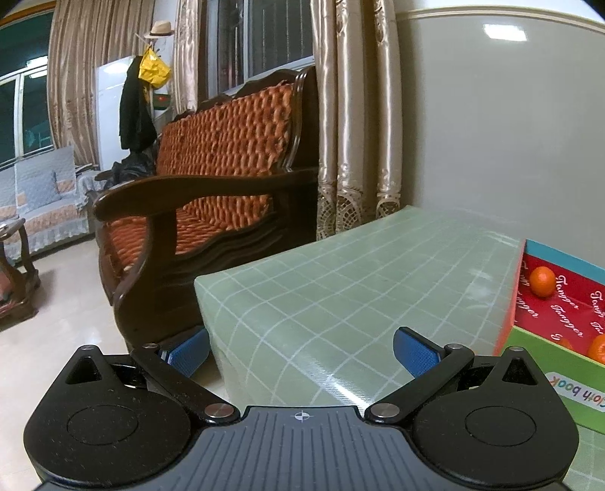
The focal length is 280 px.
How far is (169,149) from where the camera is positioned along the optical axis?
1.538m

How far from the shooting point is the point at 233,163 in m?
0.937

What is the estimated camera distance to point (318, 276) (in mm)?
325

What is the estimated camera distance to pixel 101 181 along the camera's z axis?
60.12 inches

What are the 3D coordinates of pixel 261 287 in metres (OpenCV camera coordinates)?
(-0.044, 0.029, 0.303)

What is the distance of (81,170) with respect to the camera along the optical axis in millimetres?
2092

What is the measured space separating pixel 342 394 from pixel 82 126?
3.407 meters

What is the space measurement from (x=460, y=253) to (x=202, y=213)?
1.016 m

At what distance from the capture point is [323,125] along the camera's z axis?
0.620 metres

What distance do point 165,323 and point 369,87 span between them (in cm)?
73.4

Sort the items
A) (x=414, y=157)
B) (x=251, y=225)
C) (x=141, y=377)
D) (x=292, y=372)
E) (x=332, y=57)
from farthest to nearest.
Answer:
1. (x=251, y=225)
2. (x=414, y=157)
3. (x=332, y=57)
4. (x=292, y=372)
5. (x=141, y=377)

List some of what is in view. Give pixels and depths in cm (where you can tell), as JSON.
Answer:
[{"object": "box", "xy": [529, 336], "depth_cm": 13.3}, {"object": "wooden sofa", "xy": [212, 196]}, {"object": "tangerine", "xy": [542, 281], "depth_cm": 24.8}]

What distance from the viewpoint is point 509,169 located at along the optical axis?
1.541 ft

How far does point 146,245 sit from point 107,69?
2872mm

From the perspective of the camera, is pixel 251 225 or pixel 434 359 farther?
pixel 251 225

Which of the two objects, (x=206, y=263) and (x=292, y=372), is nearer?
(x=292, y=372)

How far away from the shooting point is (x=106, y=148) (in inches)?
81.53

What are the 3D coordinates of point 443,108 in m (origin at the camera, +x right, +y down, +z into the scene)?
(0.339, -0.364, 0.542)
